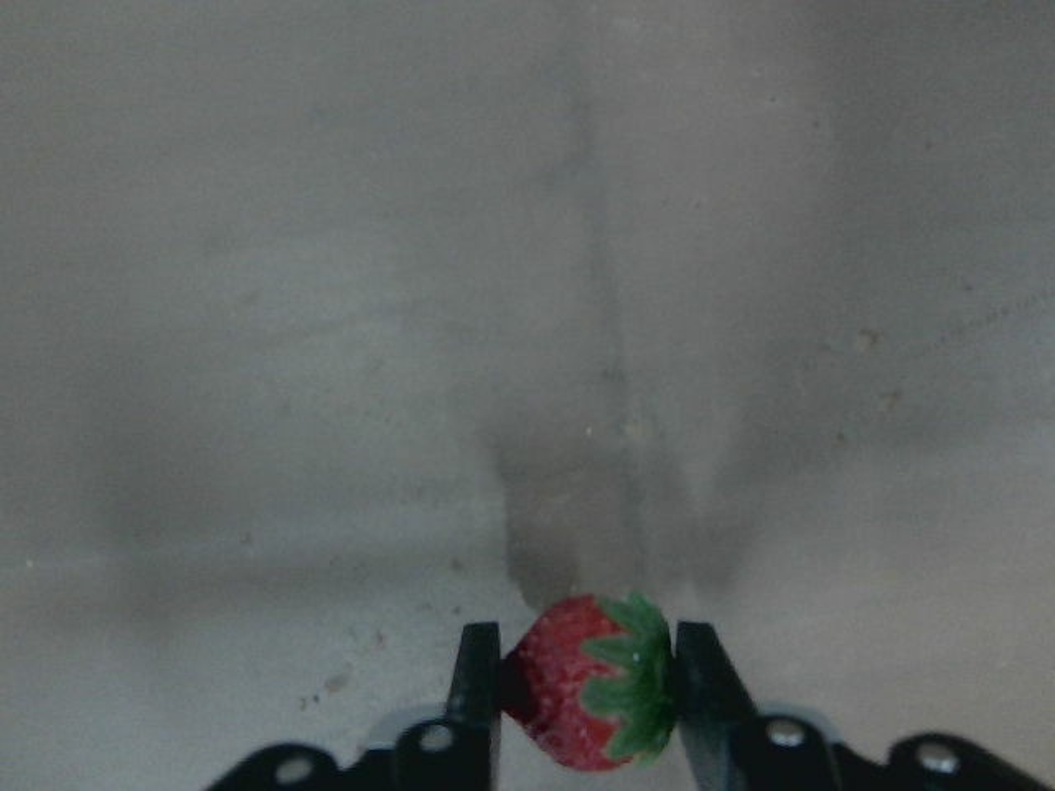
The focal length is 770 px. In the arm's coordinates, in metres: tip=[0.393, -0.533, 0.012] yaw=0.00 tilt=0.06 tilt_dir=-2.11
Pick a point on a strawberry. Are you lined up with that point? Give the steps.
Strawberry: at (569, 706)
Going straight down, the gripper lands at: (588, 673)
Gap right in the picture ≈ -0.004 m
Gap up in the picture ≈ 0.006 m, ignoring height (the point only appears below the landing spot because of the viewpoint)
Picture right, in the arm's axes = (cos(yaw), sin(yaw)) = (cos(0.00), sin(0.00)) = (1.000, 0.000)
Picture up, in the arm's axes = (-sin(yaw), cos(yaw)) = (0.000, 1.000)
Move = gap right × picture right + gap up × picture up = -0.004 × (1.000, 0.000) + 0.006 × (0.000, 1.000) = (-0.004, 0.006) m
Target = tip + move = (0.393, -0.533) + (-0.004, 0.006) = (0.389, -0.527) m
Distance to move = √((-0.004)² + 0.006²) = 0.007 m
Lined up (within 0.02 m)? 0.007 < 0.02, so yes
